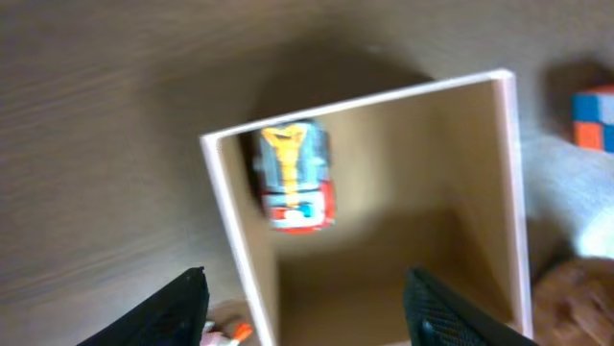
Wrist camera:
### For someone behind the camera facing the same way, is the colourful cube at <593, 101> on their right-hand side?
yes

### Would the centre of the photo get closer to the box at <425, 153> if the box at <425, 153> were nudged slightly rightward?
no

